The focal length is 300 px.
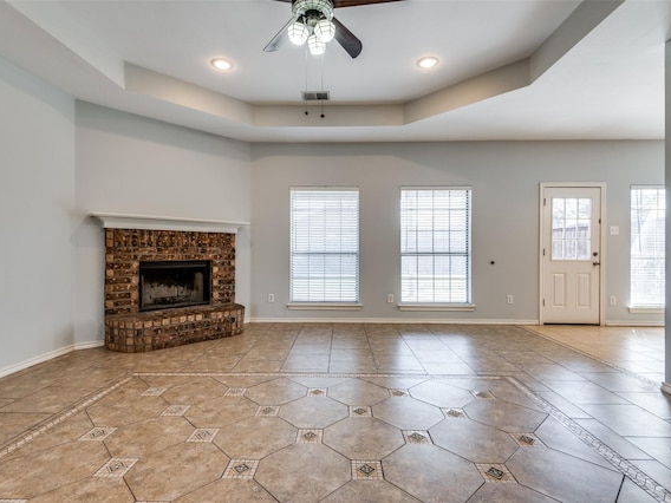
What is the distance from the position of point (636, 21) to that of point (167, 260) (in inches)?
195

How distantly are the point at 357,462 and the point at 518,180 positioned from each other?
4516mm

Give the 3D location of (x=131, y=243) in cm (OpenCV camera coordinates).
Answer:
(-243, -9, 361)

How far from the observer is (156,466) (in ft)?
5.03

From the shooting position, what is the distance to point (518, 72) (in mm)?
3050

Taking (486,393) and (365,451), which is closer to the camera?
(365,451)

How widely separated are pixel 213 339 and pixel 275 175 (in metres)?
2.50

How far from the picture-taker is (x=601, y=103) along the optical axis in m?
3.39

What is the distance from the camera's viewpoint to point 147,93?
324cm

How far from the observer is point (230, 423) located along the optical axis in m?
1.93

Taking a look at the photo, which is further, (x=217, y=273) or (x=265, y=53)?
(x=217, y=273)

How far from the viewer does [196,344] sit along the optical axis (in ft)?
11.8

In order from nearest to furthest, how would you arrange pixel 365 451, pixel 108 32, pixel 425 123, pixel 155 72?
pixel 365 451 → pixel 108 32 → pixel 155 72 → pixel 425 123

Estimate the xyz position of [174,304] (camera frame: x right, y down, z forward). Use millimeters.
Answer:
(-2155, 699, 4045)

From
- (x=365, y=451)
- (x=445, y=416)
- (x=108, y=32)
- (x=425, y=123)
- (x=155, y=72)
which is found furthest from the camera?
(x=425, y=123)

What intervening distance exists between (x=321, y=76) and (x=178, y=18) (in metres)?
1.40

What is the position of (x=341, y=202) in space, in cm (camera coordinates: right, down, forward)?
(10, -76, 468)

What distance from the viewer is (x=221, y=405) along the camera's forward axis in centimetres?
215

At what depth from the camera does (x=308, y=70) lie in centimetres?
318

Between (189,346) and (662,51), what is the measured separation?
17.2 ft

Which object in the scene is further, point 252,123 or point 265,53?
point 252,123

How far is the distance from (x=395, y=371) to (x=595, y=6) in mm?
3204

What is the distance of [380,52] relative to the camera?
288cm
